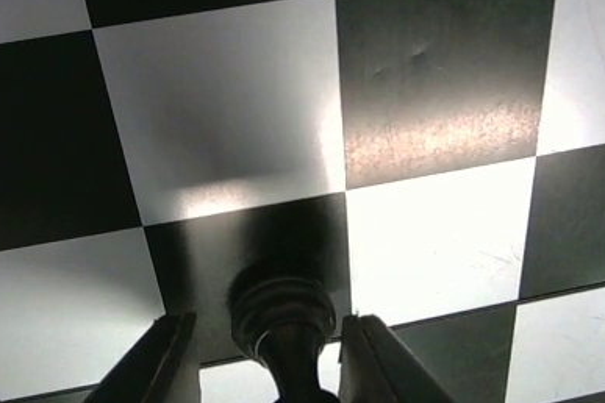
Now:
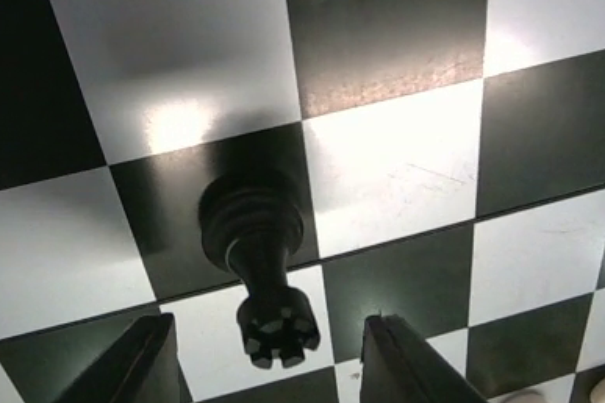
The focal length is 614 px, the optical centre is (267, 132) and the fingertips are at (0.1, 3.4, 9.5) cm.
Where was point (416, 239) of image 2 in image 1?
[455, 319]
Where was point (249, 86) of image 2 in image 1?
[294, 156]
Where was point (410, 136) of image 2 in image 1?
[456, 212]
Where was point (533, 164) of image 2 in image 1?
[583, 247]
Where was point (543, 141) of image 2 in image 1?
[594, 224]
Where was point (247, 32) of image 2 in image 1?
[297, 100]
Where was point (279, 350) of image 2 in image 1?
out of view
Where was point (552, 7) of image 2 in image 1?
out of view
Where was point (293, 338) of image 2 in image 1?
out of view
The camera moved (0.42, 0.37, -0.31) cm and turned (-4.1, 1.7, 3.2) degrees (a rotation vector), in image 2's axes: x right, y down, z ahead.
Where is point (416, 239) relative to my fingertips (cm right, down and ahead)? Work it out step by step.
Same point in image 1: (455, 319)
Lens distortion: small
Corrected for the turn = (455, 319) rotated by (4.1, -1.7, -3.2) degrees = (441, 261)
Disparity in x = 441 − 416 = 25 px
Pixels from centre = 441 − 267 = 174 px
Depth = (focal length × move right − pixels from centre × move ahead) ÷ disparity = (614 × 0.42 − 174 × (-0.31)) ÷ 25 = (257.88 − (-53.94)) ÷ 25 = 311.82 ÷ 25 = 12.5 cm
Right of the camera = (x − centre x) × depth ÷ focal length = (416 − 267) × 12.5 ÷ 614 = 3.0 cm
Down from the camera = (y − centre y) × depth ÷ focal length = (239 − 132) × 12.5 ÷ 614 = 2.2 cm
Offset = (right, down, depth) − fingertips = (3.0, 2.2, 12.5) − (0.1, 3.4, 9.5) = (2.9, -1.2, 3.0) cm
Would the fingertips close on that exact spot? no
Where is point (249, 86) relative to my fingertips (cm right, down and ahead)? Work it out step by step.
Same point in image 1: (294, 156)
Lens distortion: small
Corrected for the turn = (294, 156) rotated by (4.1, -1.7, -3.2) degrees = (276, 111)
Disparity in x = 276 − 249 = 27 px
Pixels from centre = 276 − 267 = 9 px
Depth = (focal length × move right − pixels from centre × move ahead) ÷ disparity = (614 × 0.42 − 9 × (-0.31)) ÷ 27 = (257.88 − (-2.79)) ÷ 27 = 260.67 ÷ 27 = 9.7 cm
Right of the camera = (x − centre x) × depth ÷ focal length = (249 − 267) × 9.7 ÷ 614 = -0.3 cm
Down from the camera = (y − centre y) × depth ÷ focal length = (86 − 132) × 9.7 ÷ 614 = -0.7 cm
Offset = (right, down, depth) − fingertips = (-0.3, -0.7, 9.7) − (0.1, 3.4, 9.5) = (-0.4, -4.1, 0.2) cm
Would the fingertips close on that exact spot? no
